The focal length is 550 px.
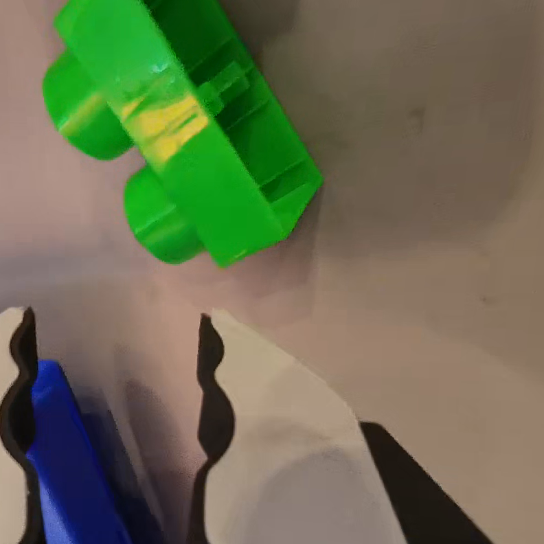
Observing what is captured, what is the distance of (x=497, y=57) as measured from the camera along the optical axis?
0.449ft

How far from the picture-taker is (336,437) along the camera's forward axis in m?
0.092

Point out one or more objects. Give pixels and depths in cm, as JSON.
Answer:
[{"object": "green two-stud block", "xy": [180, 101], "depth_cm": 11.2}]

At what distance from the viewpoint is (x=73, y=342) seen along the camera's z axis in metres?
0.191

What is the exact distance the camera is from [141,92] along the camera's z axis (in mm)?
111

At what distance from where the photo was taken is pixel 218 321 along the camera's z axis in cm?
12.0

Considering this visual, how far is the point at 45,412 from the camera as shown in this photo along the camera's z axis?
16.0 cm
